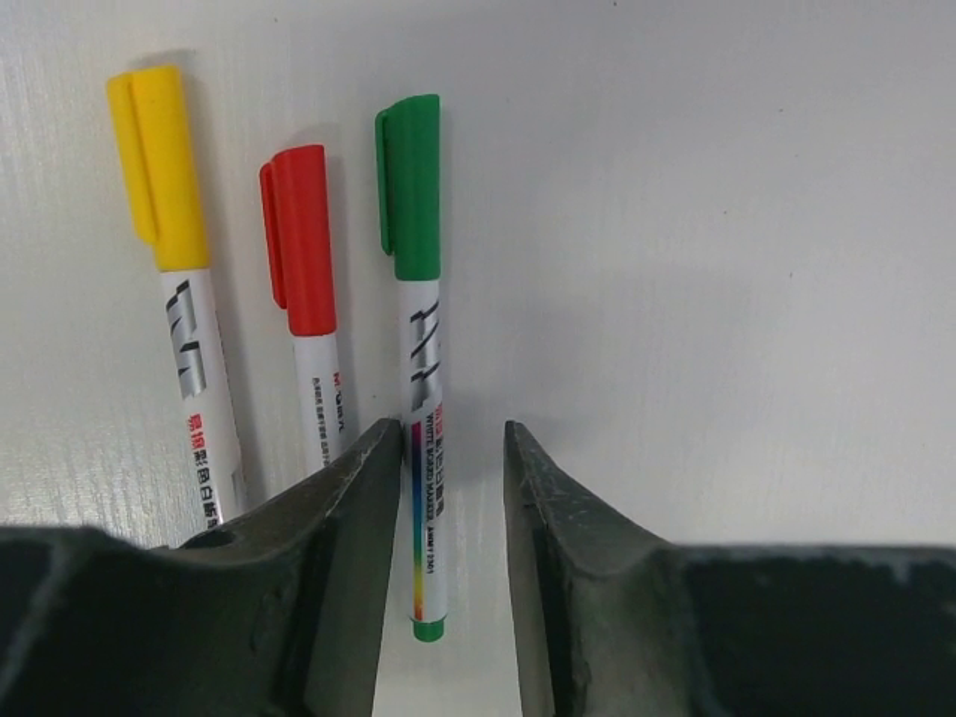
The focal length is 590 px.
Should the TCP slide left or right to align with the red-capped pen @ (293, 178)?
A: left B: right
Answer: A
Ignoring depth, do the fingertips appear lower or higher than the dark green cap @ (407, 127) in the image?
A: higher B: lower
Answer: B
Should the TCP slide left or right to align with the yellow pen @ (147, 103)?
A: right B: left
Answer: B
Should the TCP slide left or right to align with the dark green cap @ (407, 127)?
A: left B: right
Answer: A
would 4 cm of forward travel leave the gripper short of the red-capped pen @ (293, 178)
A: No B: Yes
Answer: A
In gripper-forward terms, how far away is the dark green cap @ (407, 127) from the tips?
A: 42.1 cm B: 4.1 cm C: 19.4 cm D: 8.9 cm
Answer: B
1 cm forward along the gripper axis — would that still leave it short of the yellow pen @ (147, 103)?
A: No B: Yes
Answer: B
